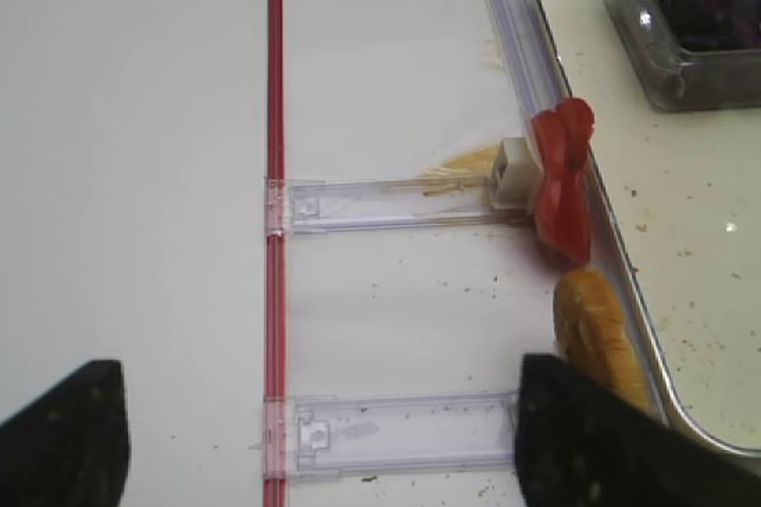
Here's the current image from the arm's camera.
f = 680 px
<question>To center the gripper on the red strip at (275, 320), go left or right?</question>
<answer>left</answer>
<question>What forward advance puts the fingertips level with the red strip at (275, 320) in cm? Leave out the unit.</question>
<answer>22.5</answer>
